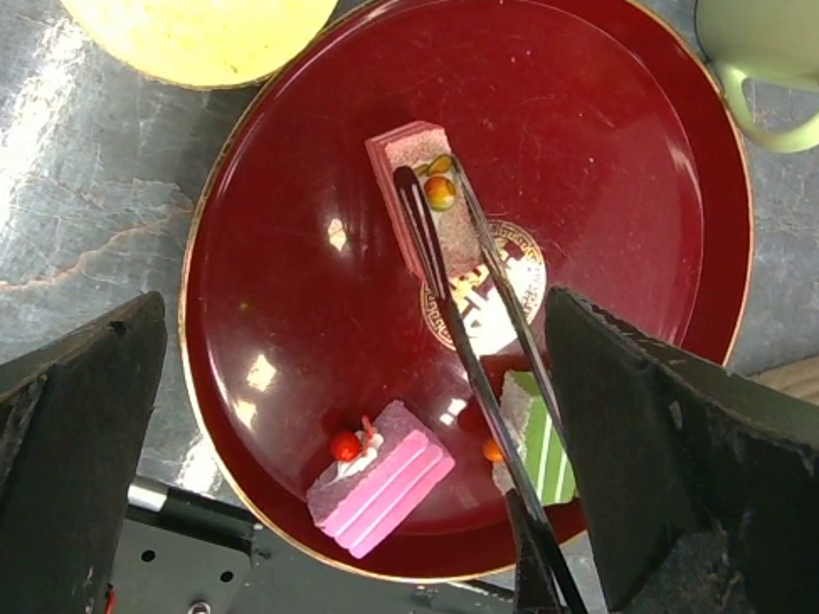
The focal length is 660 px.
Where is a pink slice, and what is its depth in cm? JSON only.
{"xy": [384, 476], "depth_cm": 30.5}
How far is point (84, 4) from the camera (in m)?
0.22
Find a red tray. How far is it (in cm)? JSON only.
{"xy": [301, 325], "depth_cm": 30.7}
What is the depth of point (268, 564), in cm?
33.0
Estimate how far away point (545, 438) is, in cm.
33.1
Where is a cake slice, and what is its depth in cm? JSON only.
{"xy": [397, 157], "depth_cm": 27.2}
